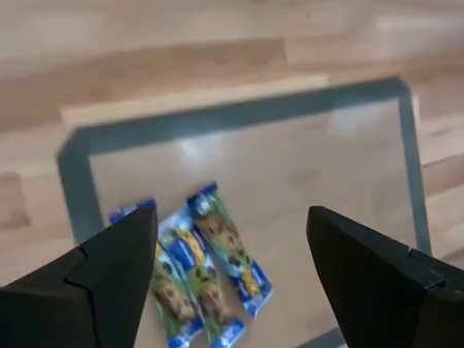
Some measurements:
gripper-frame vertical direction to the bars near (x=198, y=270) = Down.
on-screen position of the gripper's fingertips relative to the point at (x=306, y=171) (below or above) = Below.
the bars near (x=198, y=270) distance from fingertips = 21 cm.
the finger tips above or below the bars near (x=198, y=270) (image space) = Above.
